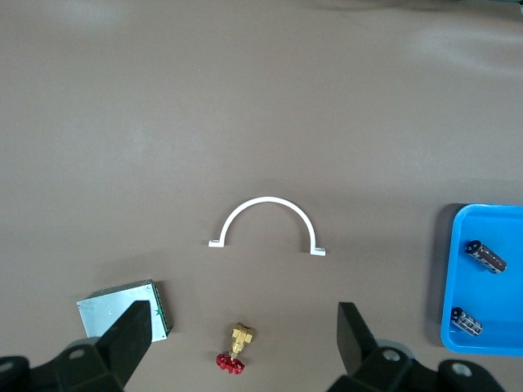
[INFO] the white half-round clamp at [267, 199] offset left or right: right 1.5 cm
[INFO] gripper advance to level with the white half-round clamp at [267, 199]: 36.9 cm
